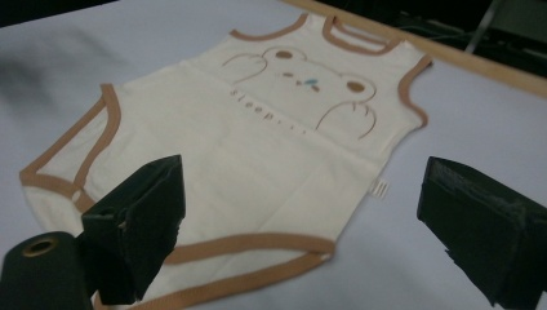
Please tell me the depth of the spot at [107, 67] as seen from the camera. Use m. about 0.357 m
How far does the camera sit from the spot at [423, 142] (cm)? about 27.3 cm
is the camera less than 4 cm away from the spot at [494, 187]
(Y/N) N
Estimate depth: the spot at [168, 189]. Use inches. about 3.1 in
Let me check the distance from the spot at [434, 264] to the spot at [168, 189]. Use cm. about 19.2 cm
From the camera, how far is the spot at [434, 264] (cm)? about 19.2 cm
